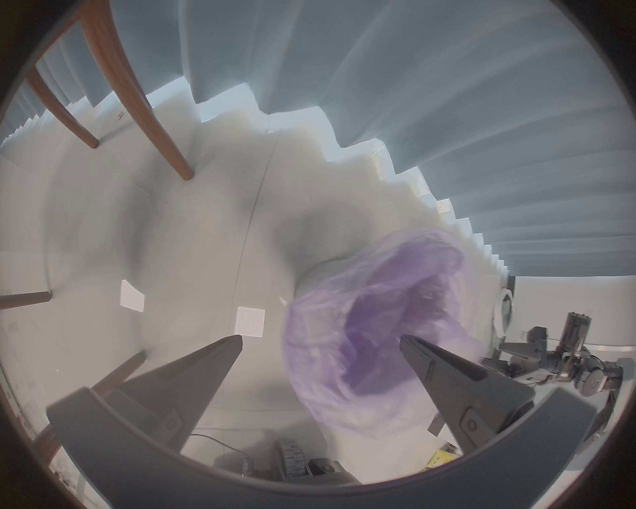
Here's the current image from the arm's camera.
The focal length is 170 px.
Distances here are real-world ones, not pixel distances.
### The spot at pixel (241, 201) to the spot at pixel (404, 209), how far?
50.8 centimetres

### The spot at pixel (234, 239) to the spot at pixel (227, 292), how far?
11.4 centimetres

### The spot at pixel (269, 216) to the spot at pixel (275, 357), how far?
33.2 centimetres

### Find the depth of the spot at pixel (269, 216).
37.3 centimetres

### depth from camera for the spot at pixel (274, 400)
35.3 centimetres

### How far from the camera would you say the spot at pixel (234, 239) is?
34.5 centimetres

